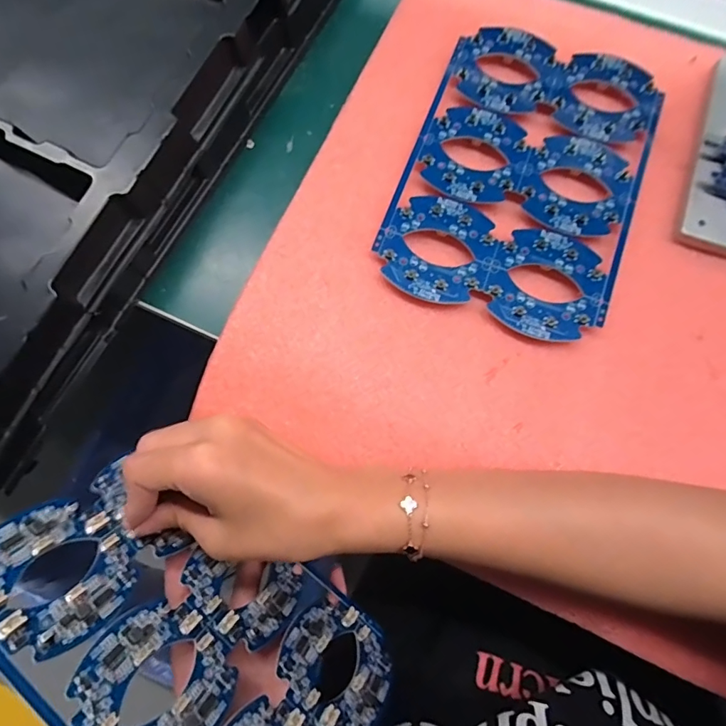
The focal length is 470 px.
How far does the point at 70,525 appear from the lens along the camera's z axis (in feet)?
0.766

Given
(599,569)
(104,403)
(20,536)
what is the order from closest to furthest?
(599,569)
(20,536)
(104,403)

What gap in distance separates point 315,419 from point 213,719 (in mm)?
149

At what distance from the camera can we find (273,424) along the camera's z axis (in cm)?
27.3

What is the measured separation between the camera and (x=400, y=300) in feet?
0.917

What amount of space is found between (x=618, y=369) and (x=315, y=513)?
0.186m

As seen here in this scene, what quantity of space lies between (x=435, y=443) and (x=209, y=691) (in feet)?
0.537

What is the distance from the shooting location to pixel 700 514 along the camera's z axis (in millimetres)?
203

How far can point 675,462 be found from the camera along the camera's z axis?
252mm

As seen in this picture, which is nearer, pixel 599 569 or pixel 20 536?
pixel 599 569

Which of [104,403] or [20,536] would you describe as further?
[104,403]

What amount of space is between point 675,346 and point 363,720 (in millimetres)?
269

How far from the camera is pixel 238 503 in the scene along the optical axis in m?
0.212

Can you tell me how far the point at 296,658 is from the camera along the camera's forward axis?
0.255m

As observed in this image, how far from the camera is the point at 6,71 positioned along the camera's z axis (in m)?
0.314

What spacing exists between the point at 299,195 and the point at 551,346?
7.08 inches

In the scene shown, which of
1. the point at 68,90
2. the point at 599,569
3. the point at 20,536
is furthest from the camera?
the point at 68,90

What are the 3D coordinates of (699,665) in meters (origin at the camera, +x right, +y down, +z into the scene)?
(0.172, 0.154, 0.238)

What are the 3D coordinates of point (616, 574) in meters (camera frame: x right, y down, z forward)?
(0.106, 0.088, 0.195)

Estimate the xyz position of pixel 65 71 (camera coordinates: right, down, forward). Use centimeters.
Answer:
(-20.2, -19.8, 31.6)

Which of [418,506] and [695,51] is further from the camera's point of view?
[695,51]

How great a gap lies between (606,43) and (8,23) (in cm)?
43.1

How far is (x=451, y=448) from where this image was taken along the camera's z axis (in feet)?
0.849
